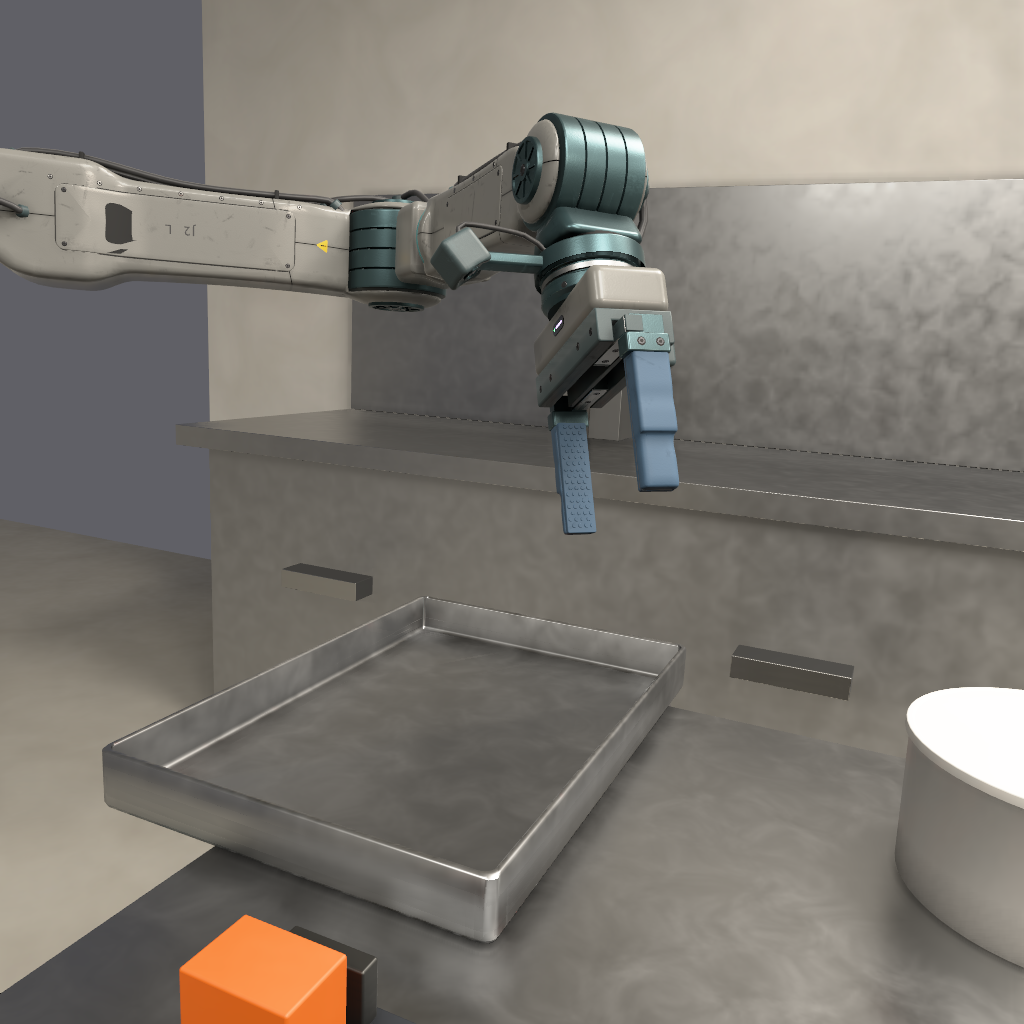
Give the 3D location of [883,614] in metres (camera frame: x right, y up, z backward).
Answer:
(0.794, -0.219, -1.864)

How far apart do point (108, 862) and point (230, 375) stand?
2.129 meters

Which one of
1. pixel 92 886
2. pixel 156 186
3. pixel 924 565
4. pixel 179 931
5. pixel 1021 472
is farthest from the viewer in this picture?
pixel 1021 472

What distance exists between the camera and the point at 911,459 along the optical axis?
2.551 metres

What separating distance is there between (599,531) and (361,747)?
122.6cm

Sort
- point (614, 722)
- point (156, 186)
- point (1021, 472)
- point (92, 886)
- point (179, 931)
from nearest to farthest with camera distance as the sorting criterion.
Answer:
point (179, 931), point (156, 186), point (614, 722), point (92, 886), point (1021, 472)

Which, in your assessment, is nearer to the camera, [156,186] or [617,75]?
[156,186]

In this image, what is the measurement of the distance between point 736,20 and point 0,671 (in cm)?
322.7

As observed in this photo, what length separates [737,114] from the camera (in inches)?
103.94

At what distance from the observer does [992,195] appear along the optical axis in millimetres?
2364

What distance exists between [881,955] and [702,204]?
240.3 centimetres

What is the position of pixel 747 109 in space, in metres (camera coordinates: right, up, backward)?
(0.709, 1.211, -2.626)

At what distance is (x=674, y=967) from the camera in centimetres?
65.8

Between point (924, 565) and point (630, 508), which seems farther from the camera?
point (630, 508)

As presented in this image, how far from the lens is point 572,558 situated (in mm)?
2151

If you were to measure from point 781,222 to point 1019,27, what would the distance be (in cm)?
74.4

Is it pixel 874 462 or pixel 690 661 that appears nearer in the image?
pixel 690 661

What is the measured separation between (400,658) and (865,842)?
25.29 inches

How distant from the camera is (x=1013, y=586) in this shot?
1.751 meters

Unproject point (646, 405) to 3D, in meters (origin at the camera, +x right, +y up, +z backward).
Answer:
(0.071, 0.056, -0.458)

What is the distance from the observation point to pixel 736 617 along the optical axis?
200.0cm

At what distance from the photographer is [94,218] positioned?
30.07 inches

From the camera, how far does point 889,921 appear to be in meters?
0.724
